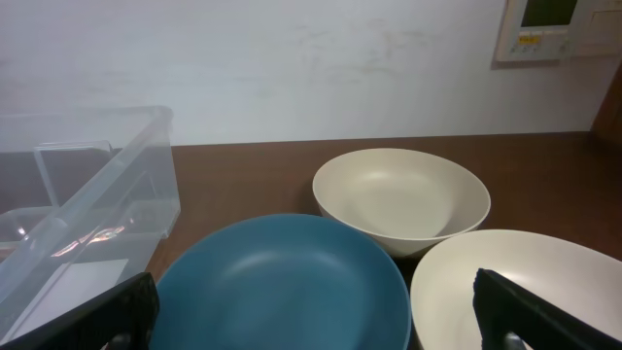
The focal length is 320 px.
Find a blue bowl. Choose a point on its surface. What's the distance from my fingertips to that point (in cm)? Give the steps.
Where the fingertips would meet: pixel (307, 289), depth: about 9.5 cm
Blue bowl: pixel (286, 283), depth: about 31.1 cm
Forward = object depth - fingertip depth = 31.1 - 9.5 = 21.6 cm
Right of the fingertips: about -2.1 cm
Down from the fingertips: about 7.3 cm
Total distance = sqrt(forward^2 + right^2 + down^2) = sqrt(21.6^2 + (-2.1)^2 + 7.3^2) = 22.9 cm
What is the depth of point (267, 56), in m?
0.55
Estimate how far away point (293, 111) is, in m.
0.60
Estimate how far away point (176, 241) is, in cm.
37.1
